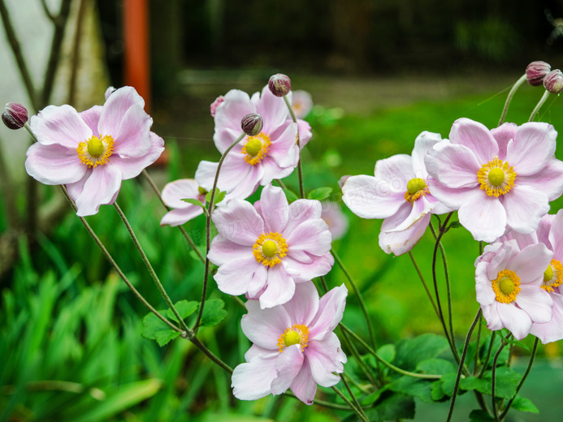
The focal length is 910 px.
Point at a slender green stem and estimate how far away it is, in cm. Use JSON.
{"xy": [208, 231], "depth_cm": 42.4}
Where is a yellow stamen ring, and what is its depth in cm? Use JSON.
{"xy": [496, 178], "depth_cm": 41.3}
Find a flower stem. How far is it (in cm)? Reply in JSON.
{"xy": [114, 264], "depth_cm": 41.9}
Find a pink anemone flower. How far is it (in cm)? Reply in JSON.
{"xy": [498, 175], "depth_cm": 41.3}
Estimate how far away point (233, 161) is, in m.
0.466
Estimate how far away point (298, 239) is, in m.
0.429
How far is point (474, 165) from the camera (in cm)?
41.1
